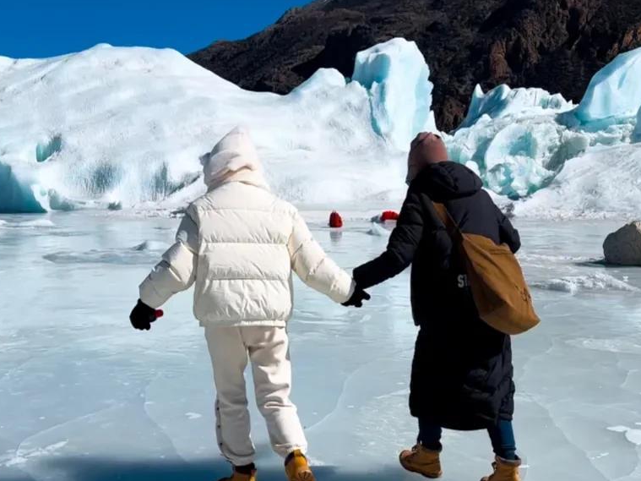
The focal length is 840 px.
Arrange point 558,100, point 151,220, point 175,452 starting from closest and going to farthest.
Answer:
point 175,452 → point 151,220 → point 558,100

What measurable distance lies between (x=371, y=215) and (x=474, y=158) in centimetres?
993

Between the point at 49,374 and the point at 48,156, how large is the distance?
1842 centimetres

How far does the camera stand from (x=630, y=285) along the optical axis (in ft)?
20.3

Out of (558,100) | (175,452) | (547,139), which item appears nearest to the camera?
(175,452)

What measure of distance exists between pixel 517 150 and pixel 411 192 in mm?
24596

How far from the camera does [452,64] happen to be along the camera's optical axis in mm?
78550

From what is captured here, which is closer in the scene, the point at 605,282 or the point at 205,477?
the point at 205,477

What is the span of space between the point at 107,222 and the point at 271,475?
1370 cm

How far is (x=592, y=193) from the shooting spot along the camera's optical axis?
15754 millimetres

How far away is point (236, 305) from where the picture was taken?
6.96 ft

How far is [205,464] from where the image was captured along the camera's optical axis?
2.50m

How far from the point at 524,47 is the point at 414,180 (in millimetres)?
78133

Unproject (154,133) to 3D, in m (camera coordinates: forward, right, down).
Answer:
(21.08, -4.10, -2.64)

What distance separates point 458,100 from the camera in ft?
237

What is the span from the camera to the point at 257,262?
7.14 feet

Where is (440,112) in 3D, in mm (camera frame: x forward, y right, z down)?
(71808, 10255, -10896)

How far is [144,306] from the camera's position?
2152mm

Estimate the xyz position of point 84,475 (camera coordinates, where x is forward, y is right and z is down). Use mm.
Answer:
(2418, -670, 669)

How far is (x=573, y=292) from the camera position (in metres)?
5.87

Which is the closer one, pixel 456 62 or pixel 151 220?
pixel 151 220

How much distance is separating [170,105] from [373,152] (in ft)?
17.9
